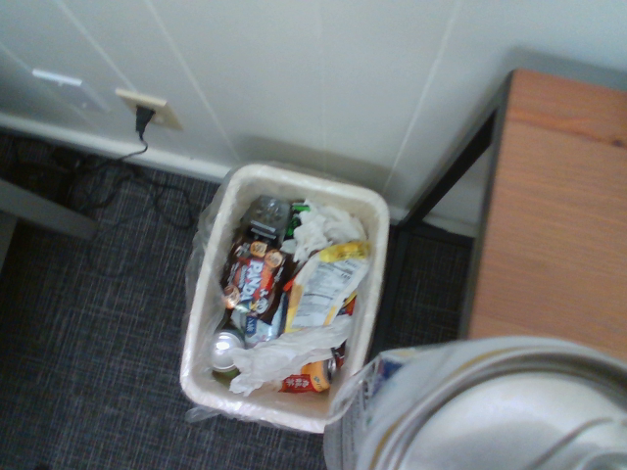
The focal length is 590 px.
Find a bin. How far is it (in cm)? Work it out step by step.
Location: (277, 180)
Edges: (258, 420), (315, 177)
Size in the image = √((315 − 258)² + (420 − 177)²) = 250 px
Real size ≈ 37.5 cm
Depth = focal length × real size ÷ size in the image = 590 × 37.5 ÷ 250 = 88.5 cm
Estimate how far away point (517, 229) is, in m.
0.471
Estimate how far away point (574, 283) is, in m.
0.463
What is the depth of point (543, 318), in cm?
45.9
